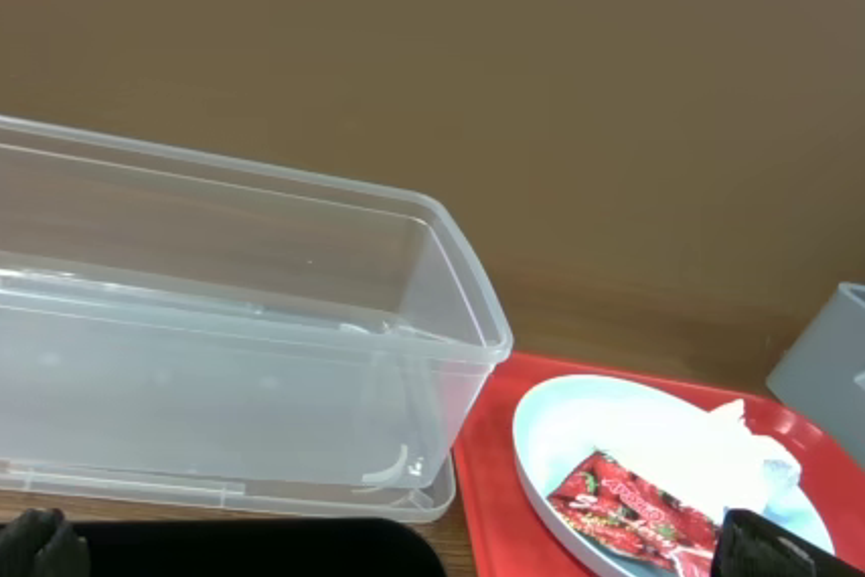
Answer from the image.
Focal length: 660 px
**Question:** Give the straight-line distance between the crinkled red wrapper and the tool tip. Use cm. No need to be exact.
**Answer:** The crinkled red wrapper is 28 centimeters away.

